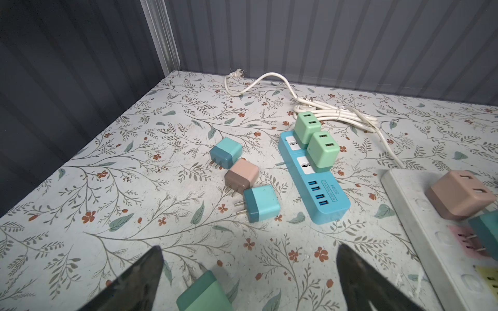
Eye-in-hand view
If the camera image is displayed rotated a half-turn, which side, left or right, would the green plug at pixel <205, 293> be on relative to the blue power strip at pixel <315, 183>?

right

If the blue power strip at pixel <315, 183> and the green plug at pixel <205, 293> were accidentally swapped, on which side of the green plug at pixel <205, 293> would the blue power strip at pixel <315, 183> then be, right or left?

left

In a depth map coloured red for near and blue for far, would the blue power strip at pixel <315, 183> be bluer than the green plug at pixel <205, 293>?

yes

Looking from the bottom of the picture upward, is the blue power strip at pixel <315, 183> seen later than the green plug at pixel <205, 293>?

yes

